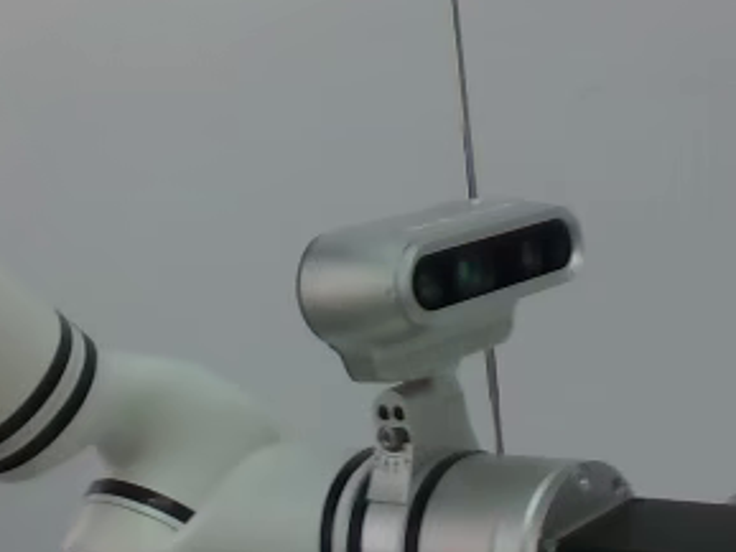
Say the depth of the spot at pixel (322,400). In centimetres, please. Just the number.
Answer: 79.3
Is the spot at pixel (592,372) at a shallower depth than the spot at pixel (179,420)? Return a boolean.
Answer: false
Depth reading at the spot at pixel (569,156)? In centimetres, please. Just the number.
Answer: 79.8
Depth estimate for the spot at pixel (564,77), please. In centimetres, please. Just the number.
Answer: 79.7
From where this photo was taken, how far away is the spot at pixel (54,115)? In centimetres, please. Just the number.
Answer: 77.9
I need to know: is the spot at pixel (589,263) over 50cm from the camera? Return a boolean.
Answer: true
